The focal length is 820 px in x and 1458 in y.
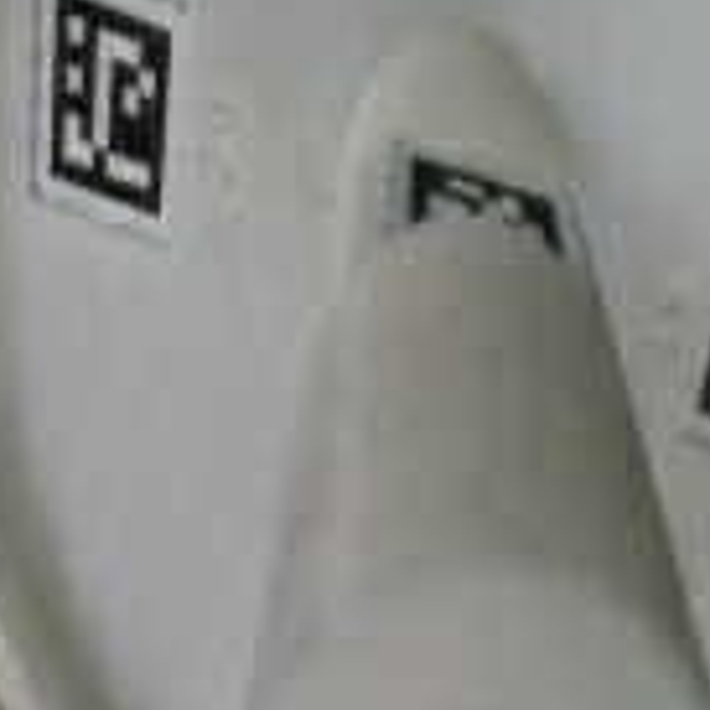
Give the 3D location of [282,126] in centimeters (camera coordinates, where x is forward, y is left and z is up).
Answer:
(15.0, 1.3, 2.3)

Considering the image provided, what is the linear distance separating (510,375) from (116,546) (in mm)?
121

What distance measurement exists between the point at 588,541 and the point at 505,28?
0.093m

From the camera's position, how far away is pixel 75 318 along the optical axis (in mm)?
160

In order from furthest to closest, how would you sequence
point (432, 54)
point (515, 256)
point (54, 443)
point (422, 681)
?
point (54, 443) → point (432, 54) → point (515, 256) → point (422, 681)

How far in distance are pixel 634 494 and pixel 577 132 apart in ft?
0.282

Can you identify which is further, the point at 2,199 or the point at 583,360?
the point at 2,199

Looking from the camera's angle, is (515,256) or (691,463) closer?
(515,256)

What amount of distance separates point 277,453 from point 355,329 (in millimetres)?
82

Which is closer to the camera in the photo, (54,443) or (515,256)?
(515,256)

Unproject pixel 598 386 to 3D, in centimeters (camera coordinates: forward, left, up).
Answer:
(7.6, -2.3, -0.2)

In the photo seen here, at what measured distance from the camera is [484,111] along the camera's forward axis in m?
0.129

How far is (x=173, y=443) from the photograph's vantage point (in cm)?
16.5

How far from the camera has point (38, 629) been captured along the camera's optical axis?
170 mm

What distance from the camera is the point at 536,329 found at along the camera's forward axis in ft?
0.249

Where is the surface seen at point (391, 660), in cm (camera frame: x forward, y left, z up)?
(5.9, -0.3, -1.2)

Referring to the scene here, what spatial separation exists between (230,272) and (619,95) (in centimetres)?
7.4

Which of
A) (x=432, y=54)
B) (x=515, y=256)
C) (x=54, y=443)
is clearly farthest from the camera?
(x=54, y=443)

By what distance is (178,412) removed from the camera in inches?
6.43

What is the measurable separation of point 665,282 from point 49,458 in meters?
0.122

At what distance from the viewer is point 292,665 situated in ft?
0.197

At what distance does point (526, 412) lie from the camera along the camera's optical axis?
0.219 ft

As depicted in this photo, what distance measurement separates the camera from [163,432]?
16.5 cm
